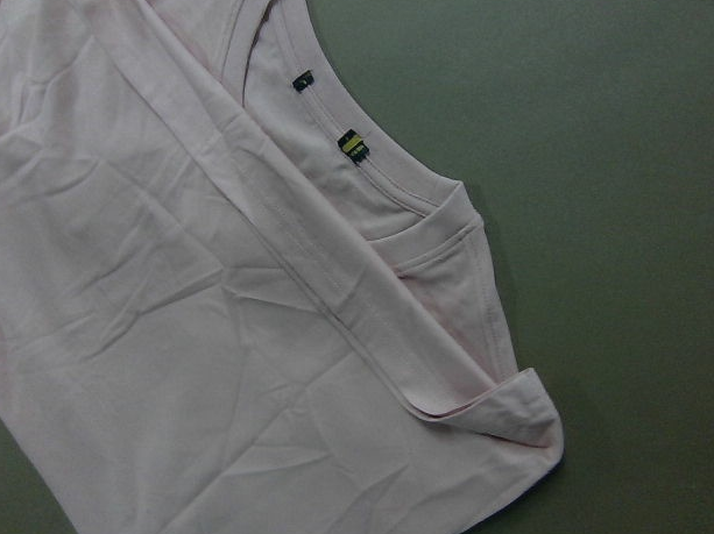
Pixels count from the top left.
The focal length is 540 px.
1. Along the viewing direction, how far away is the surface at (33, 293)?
389 millimeters
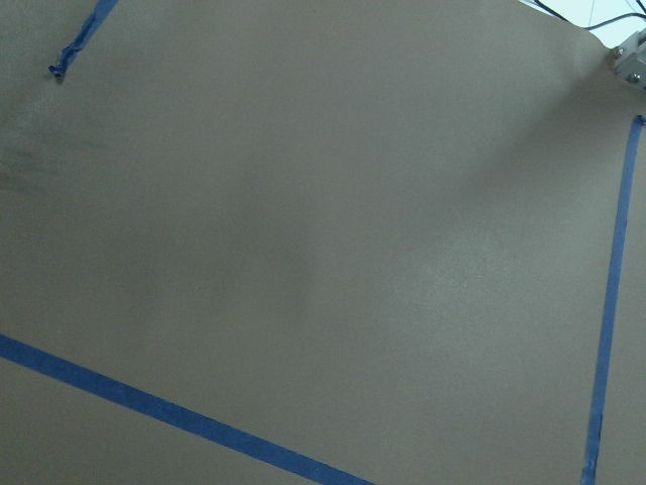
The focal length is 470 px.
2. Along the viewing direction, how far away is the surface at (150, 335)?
253 millimeters
